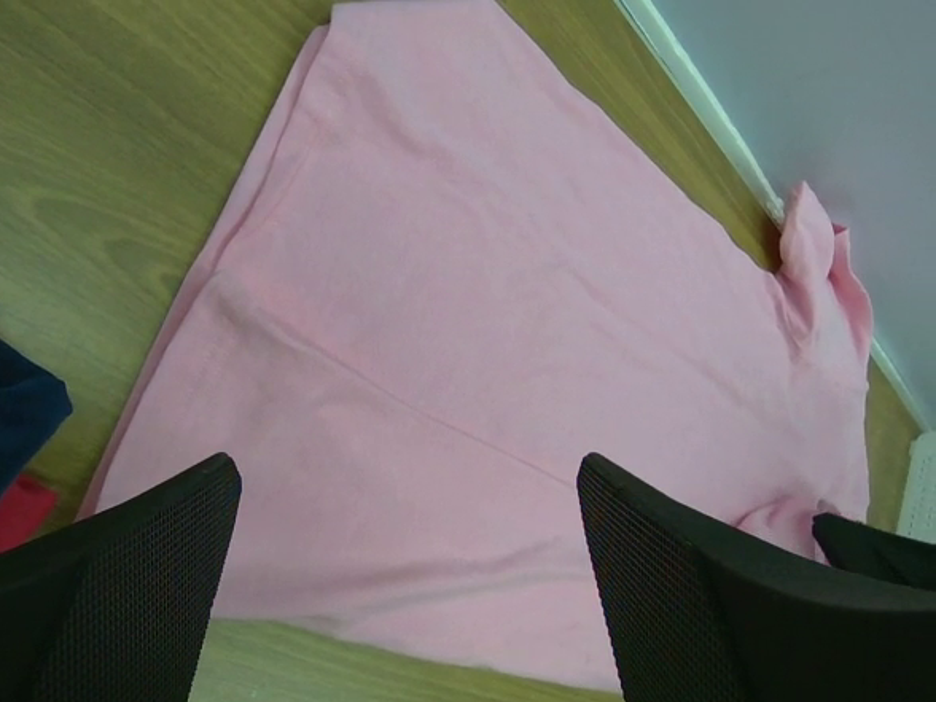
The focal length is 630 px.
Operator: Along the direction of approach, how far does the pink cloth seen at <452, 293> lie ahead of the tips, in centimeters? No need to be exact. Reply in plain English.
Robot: Counting only the direction the gripper points, the pink cloth seen at <452, 293> is ahead of the jaw tips by 17 cm.
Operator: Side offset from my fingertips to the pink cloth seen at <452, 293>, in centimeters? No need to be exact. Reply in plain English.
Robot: The lateral shift required before the jaws line up with the pink cloth seen at <452, 293> is 2 cm right.
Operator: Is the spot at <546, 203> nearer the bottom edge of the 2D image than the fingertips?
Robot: No.
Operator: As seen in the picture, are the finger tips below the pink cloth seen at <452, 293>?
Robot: Yes.
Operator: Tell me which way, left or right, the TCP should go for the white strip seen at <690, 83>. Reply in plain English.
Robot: Relative to my fingers, the white strip seen at <690, 83> is on my right.
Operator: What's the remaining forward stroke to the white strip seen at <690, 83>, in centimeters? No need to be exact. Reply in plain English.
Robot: In the gripper's forward direction, the gap from the tips to the white strip seen at <690, 83> measures 38 cm.
